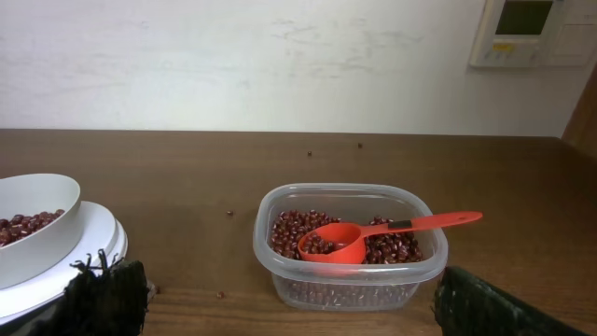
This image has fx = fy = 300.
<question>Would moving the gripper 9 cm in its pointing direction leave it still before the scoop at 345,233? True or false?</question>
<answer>true</answer>
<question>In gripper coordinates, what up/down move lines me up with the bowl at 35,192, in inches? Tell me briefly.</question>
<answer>It's 3 in down in the gripper's frame.</answer>
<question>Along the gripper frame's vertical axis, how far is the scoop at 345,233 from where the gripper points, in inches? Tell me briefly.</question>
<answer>It's 4 in down.</answer>
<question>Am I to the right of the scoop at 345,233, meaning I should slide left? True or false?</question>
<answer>false</answer>
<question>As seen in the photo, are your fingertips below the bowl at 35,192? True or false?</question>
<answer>True.</answer>
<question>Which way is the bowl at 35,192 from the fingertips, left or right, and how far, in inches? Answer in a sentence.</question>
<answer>To be in line with the bowl at 35,192, the fingertips should slide 10 in to the left.</answer>
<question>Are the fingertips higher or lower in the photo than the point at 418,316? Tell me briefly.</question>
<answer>The fingertips are higher in the photo.</answer>
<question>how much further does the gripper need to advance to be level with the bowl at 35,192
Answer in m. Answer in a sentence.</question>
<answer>Along the tool axis, the bowl at 35,192 sits beyond the tool tip by 0.19 m.</answer>
